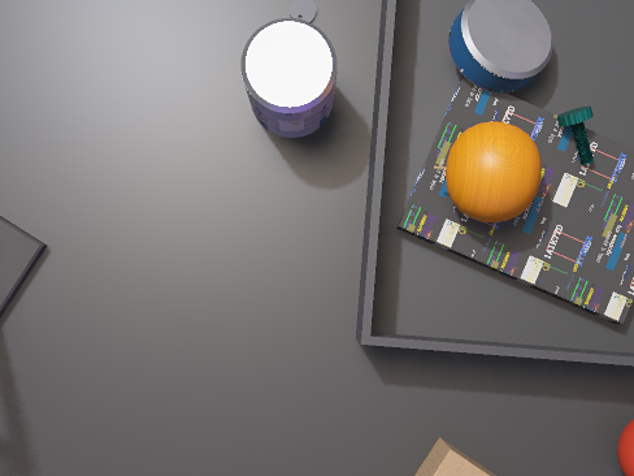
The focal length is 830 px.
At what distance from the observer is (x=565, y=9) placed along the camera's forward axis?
2.444ft

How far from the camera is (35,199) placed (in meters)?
0.732

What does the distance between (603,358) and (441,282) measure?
0.151 meters

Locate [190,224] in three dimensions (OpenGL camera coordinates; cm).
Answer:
(-11.2, 1.2, -73.2)

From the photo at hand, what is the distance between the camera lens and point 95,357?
0.724 metres

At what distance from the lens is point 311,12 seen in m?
0.742

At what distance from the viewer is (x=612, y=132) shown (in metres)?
0.738

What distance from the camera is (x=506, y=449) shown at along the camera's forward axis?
0.722m

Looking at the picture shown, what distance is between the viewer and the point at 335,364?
72.5cm

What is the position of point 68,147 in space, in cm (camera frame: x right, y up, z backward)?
(-22.1, 8.0, -73.5)

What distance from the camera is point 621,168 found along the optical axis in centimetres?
71.3

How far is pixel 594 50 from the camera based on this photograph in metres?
0.743

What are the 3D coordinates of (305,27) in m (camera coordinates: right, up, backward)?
(-0.008, 0.160, -0.632)

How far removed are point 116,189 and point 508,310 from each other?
36.3cm
